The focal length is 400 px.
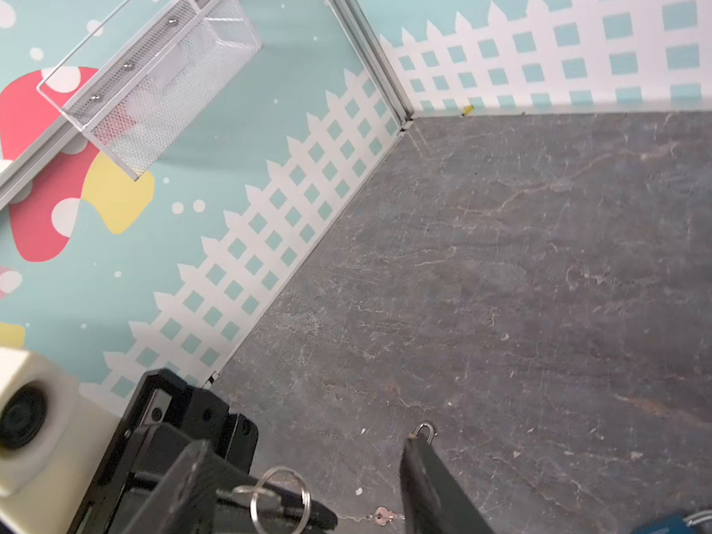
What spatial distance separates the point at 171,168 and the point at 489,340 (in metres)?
0.533

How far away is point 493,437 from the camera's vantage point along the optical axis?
16.54 inches

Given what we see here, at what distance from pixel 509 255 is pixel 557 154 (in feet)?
0.542

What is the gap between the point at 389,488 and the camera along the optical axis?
0.443m

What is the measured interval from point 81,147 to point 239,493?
1.955 ft

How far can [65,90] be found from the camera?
519 millimetres

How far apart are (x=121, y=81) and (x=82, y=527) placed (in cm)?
57.3

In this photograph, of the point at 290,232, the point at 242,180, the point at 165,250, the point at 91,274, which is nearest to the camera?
the point at 91,274

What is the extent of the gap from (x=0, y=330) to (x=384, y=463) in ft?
1.868

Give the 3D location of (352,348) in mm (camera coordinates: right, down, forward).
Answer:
(-9, 104, 575)

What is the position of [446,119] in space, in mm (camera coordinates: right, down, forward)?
(165, -263, 770)

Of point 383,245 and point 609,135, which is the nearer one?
point 609,135

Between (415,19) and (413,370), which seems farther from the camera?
(415,19)

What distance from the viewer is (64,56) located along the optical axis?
1.670 feet

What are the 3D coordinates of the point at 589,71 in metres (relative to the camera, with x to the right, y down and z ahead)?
(0.323, -0.259, 0.595)

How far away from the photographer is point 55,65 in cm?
50.5

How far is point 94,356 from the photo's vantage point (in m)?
0.635

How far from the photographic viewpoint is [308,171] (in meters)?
0.800

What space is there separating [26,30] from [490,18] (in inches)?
26.00

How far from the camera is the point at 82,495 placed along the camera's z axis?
0.158 meters

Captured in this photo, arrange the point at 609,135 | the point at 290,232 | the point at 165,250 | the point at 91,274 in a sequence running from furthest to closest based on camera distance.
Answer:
the point at 290,232, the point at 165,250, the point at 91,274, the point at 609,135

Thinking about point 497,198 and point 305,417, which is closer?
point 305,417

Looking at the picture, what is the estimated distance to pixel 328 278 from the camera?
0.689m
